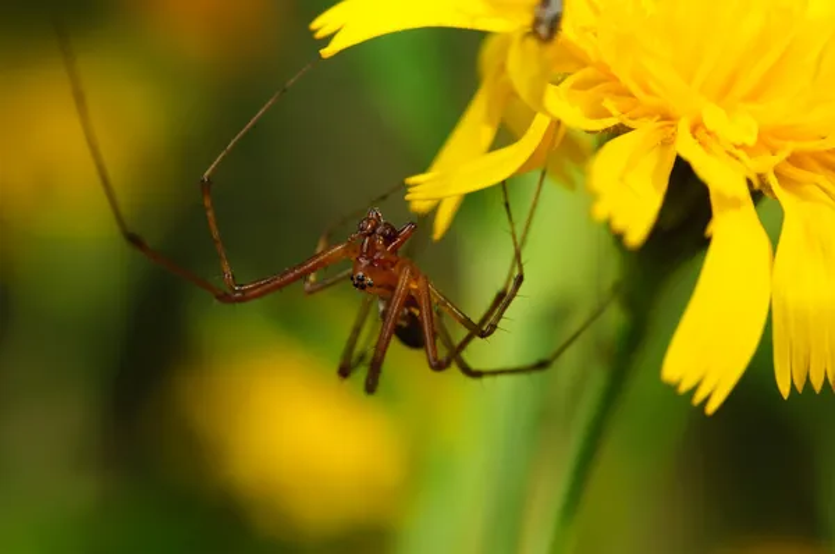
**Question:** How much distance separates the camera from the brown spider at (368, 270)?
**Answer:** Around 7.9 centimeters

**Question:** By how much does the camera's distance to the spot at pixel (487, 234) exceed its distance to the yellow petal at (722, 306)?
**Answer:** Around 2.3 centimeters

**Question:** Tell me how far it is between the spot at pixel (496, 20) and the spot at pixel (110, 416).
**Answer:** Around 4.6 centimeters

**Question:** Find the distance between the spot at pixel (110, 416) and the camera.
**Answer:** Around 10.0 centimeters

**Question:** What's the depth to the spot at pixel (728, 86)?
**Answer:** Around 6.3 centimeters

